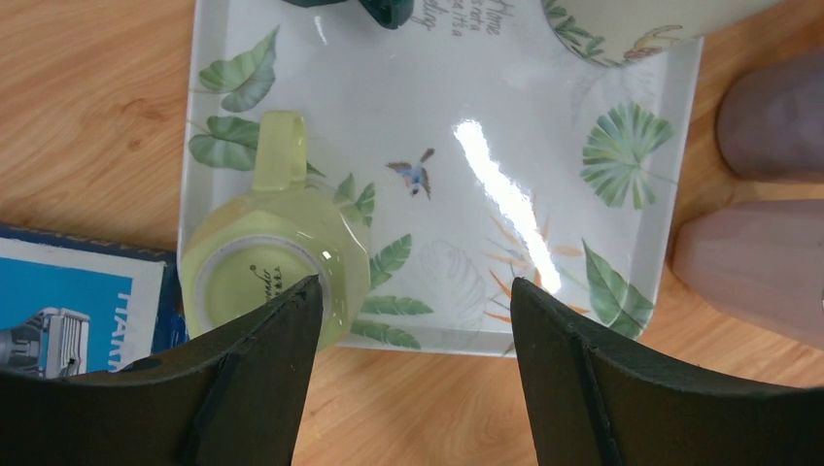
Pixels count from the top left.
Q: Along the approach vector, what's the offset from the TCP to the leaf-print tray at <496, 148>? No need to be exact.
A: 14 cm
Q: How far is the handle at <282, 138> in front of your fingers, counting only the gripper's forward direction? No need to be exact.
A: 8 cm
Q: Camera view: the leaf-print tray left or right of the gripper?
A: right
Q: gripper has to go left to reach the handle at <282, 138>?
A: yes
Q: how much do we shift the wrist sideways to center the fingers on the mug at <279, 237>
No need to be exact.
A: left by 5 cm
